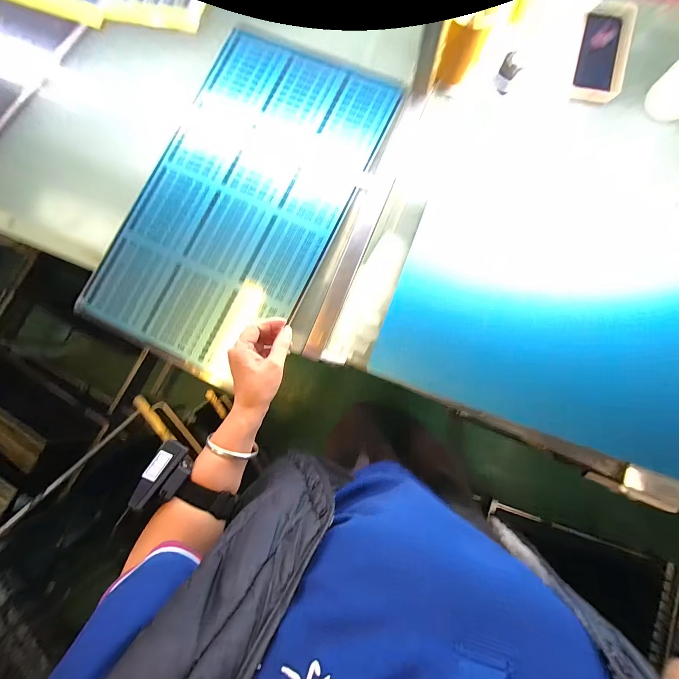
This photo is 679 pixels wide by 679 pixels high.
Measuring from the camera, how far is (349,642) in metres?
0.155

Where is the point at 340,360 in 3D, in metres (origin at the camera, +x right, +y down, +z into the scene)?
(0.002, 0.033, 0.492)

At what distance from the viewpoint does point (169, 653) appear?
5.53 inches

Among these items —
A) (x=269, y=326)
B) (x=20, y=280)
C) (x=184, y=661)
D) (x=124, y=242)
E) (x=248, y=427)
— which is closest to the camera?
(x=184, y=661)

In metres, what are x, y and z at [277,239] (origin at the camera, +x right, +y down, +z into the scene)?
(-0.103, -0.167, 0.513)

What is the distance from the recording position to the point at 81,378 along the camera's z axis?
1.406 metres

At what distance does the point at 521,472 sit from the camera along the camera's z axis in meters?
1.069

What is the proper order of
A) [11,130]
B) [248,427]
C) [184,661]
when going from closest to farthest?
[184,661], [248,427], [11,130]

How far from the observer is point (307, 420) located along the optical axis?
4.188 feet

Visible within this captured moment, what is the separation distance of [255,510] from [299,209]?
45.0 centimetres

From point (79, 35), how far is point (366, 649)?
1.025 meters

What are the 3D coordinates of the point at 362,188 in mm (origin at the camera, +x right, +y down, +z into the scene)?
(39, -257, 524)

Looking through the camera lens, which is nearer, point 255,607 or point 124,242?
point 255,607

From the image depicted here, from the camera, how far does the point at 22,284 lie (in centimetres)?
117.2

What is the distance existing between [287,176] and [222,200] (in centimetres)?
11.9

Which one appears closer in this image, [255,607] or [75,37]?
[255,607]

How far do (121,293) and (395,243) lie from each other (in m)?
0.467

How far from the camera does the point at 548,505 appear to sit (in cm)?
100.6

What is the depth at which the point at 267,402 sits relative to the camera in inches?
14.53

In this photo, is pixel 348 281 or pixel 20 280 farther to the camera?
pixel 20 280

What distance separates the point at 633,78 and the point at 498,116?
21.8 cm

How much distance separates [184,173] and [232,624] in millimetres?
620

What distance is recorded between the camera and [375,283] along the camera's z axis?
0.496m
